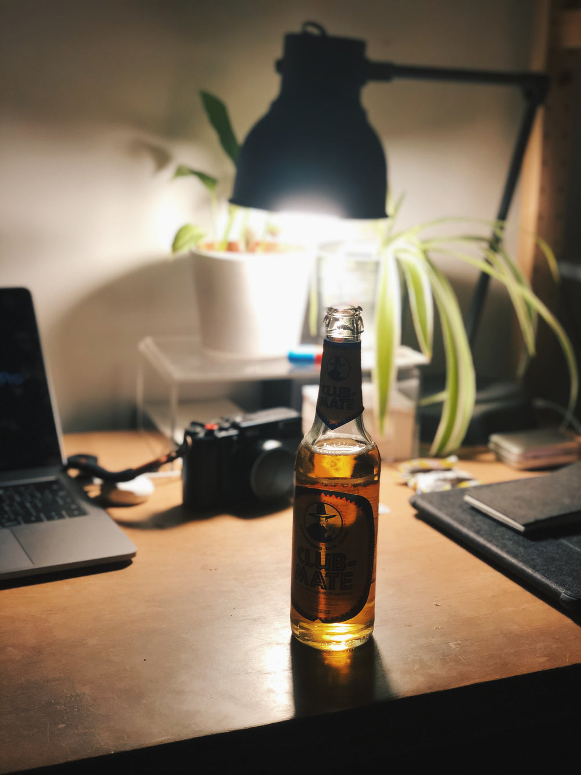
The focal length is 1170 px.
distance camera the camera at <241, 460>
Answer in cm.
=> ~106.5 centimetres.
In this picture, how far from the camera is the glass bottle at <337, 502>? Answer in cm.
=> ~82.9 centimetres.
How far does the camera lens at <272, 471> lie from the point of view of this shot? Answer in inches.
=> ~42.0 inches.
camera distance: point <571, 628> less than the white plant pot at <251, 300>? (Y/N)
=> Y.
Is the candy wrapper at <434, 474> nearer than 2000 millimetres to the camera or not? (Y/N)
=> Y.
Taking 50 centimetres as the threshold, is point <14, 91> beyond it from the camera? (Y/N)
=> Y.
